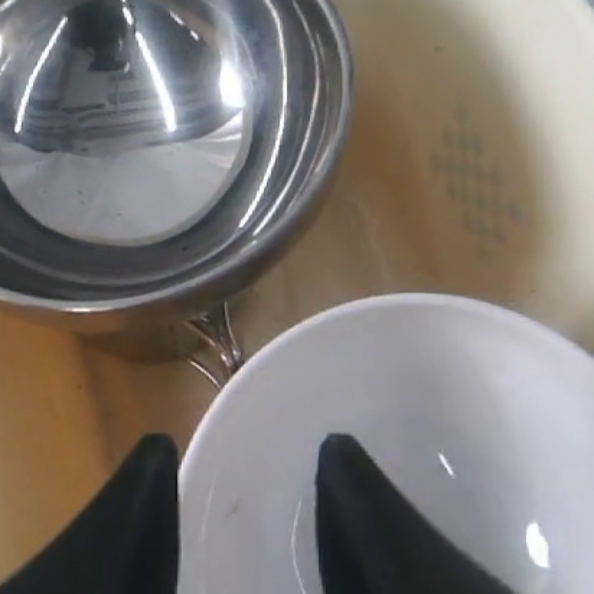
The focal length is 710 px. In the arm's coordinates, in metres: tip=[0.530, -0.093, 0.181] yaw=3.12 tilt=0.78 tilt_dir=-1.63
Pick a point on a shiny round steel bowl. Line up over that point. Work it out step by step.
Shiny round steel bowl: at (104, 152)
Where the gripper would land: (240, 518)
Gap right in the image ≈ -0.037 m
Gap up in the image ≈ 0.097 m
Image right, in the arm's axes = (cos(yaw), sin(yaw)) = (cos(3.12), sin(3.12)) = (-1.000, 0.022)
Image up, in the arm's axes = (-sin(yaw), cos(yaw)) = (-0.022, -1.000)
Move = gap right × image right + gap up × image up = -0.037 × (-1.000, 0.022) + 0.097 × (-0.022, -1.000) = (0.035, -0.098) m
Goal = tip + move = (0.530, -0.093) + (0.035, -0.098) = (0.565, -0.191) m
Length of the move = √(0.035² + (-0.098)²) = 0.104 m
Lined up to begin with (within 0.02 m)? 0.104 ≥ 0.02, so no
